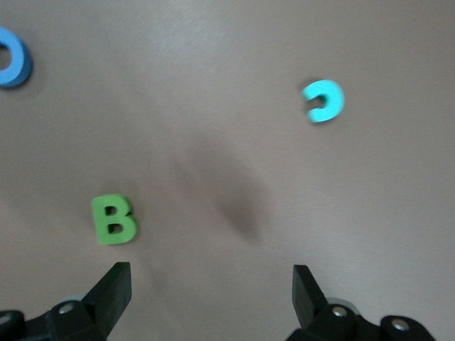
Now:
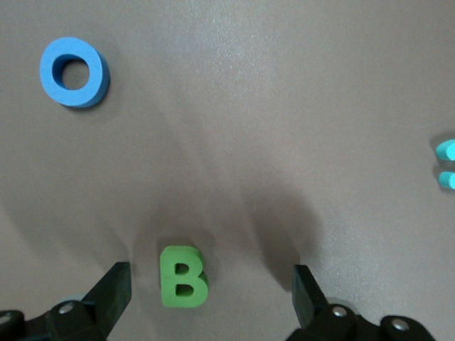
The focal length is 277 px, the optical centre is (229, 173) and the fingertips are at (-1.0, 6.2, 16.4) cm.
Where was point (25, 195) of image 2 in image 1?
out of view
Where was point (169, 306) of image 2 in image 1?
[104, 244]
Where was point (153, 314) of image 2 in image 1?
[93, 253]
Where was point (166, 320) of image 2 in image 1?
[104, 257]
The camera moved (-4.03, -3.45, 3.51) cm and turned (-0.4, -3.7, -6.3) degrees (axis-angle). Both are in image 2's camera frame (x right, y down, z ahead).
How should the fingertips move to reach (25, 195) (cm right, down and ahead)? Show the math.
Same point in image 1: out of view, so can't triangulate
Depth by eye: about 14.8 cm
Right of the camera = (x - centre x) * depth / focal length = (25 - 229) * 14.8 / 277 = -10.9 cm
Down from the camera = (y - centre y) * depth / focal length = (195 - 173) * 14.8 / 277 = 1.2 cm
Offset = (right, down, depth) - fingertips = (-10.9, 1.2, 14.8) - (-1.0, 6.2, 16.4) = (-9.9, -5.0, -1.6) cm
Between the fingers? no
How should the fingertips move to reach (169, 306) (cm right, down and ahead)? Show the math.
Same point in image 1: (104, 244)
Lens distortion: small
With the camera's turn undone = (104, 244) rotated by (0.4, 3.7, 6.3) degrees = (118, 227)
Shift in y = 227 - 306 = -79 px
Pixels from centre = 227 - 173 = 54 px
Depth = (focal length * move down - pixels from centre * move ahead) / shift = (277 * (-3.45) - 54 * 3.51) / (-79) = (-955.65 - 189.54) / (-79) = -1145.19 / (-79) = 14.5 cm
Right of the camera = (x - centre x) * depth / focal length = (169 - 229) * 14.5 / 277 = -3.1 cm
Down from the camera = (y - centre y) * depth / focal length = (306 - 173) * 14.5 / 277 = 7.0 cm
Offset = (right, down, depth) - fingertips = (-3.1, 7.0, 14.5) - (-1.0, 6.2, 16.4) = (-2.1, 0.8, -1.9) cm
Between the fingers? maybe
